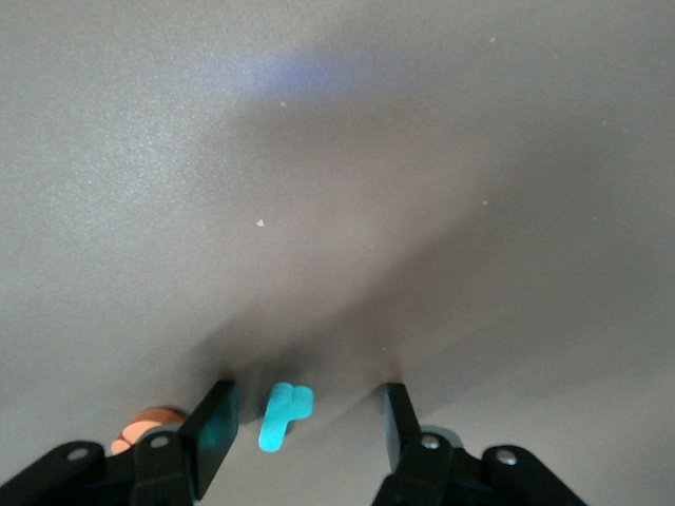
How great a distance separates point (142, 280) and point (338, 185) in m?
0.07

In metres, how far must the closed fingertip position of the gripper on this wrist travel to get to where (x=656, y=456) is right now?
0.14

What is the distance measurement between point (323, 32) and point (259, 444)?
0.463 ft

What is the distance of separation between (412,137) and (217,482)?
0.15 meters

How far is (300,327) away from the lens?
145mm

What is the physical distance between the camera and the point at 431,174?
0.13 m

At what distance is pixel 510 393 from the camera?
0.15 m

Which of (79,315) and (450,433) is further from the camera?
(79,315)

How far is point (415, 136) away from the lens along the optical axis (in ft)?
0.42

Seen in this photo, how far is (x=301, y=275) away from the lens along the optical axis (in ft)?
0.46

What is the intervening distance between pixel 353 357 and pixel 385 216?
53 millimetres

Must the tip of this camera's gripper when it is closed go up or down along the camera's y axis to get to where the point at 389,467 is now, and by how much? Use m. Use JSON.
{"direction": "down", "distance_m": 0.027}

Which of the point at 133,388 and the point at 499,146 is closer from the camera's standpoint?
the point at 499,146

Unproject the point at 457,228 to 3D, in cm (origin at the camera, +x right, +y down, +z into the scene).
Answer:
(3.9, -0.9, 13.6)

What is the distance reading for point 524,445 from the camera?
162mm

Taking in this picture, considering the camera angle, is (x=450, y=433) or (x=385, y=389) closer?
(x=450, y=433)

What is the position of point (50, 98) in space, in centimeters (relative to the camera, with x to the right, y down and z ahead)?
(-8.7, -4.7, 12.2)

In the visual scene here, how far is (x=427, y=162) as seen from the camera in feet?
0.42

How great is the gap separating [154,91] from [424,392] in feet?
0.45

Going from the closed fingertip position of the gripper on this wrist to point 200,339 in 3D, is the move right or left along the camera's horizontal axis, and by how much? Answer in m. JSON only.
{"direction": "left", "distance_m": 0.039}

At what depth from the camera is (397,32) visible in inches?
4.65

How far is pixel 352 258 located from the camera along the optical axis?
0.14m

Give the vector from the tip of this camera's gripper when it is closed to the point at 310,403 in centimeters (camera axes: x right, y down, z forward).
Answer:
(0.0, -0.6, -1.7)

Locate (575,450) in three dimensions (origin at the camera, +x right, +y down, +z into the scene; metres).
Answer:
(0.095, 0.079, 0.164)

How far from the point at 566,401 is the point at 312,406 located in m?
0.10
